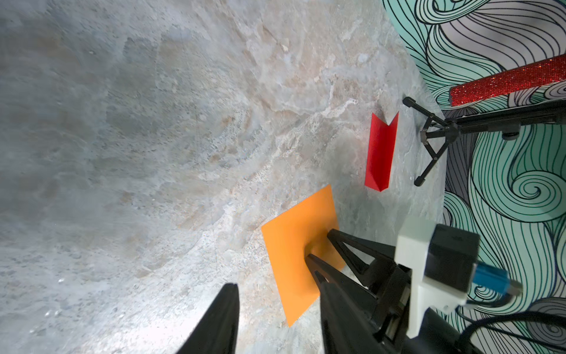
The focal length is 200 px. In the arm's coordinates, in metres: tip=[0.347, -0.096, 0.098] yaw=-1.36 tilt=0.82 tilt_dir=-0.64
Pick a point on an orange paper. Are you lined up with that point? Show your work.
Orange paper: at (293, 242)
Spot straight below the gripper: (210, 247)
Offset right in the picture ≈ 0.096 m
Offset up in the picture ≈ -0.011 m, ignoring height (the point only appears above the landing spot because of the viewpoint)
Picture right, in the arm's axes = (cos(yaw), sin(yaw)) = (cos(-1.36), sin(-1.36)) = (0.209, -0.978)
Picture up, in the arm's axes = (-sin(yaw), cos(yaw)) = (0.978, 0.209)
Move = offset right · picture right + offset up · picture up = 0.096 · (0.209, -0.978) + (-0.011) · (0.978, 0.209) = (0.009, -0.096) m
Goal = tip + move = (0.347, -0.096) + (0.009, -0.096) = (0.356, -0.192) m
Distance to move = √(0.009² + (-0.096)²) = 0.096 m
Lined up (within 0.02 m)? 0.096 ≥ 0.02, so no
